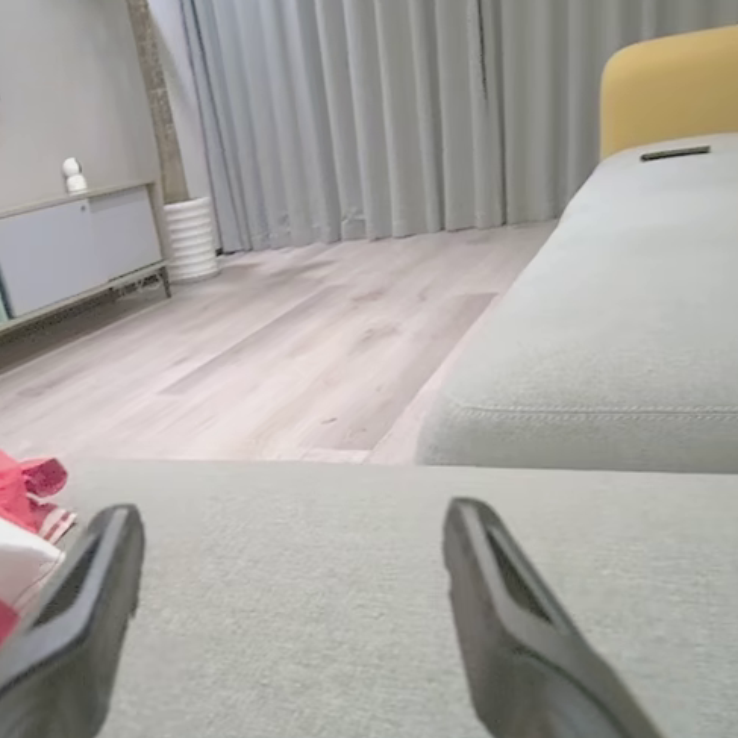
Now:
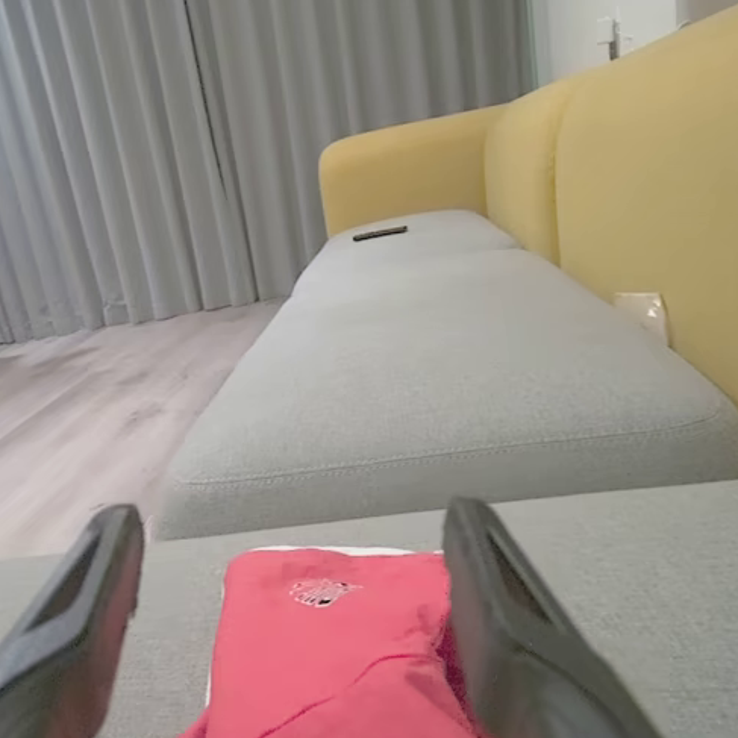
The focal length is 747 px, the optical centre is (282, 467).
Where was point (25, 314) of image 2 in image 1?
[265, 222]
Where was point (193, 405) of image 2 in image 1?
[431, 328]
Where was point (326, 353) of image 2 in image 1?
[633, 281]
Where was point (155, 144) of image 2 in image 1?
[418, 48]
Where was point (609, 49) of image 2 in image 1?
out of view
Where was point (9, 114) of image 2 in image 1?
[274, 14]
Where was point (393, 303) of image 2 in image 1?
[708, 231]
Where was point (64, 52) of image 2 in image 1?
out of view
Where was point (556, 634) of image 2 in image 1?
on the gripper
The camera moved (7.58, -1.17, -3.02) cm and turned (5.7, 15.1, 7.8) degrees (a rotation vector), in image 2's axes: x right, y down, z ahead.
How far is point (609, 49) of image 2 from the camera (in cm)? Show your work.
Match in image 1: out of view, so can't triangulate
Estimated depth ≈ 206.9 cm
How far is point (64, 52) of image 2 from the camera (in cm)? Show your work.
Match in image 1: out of view, so can't triangulate
Estimated depth ≈ 359.9 cm
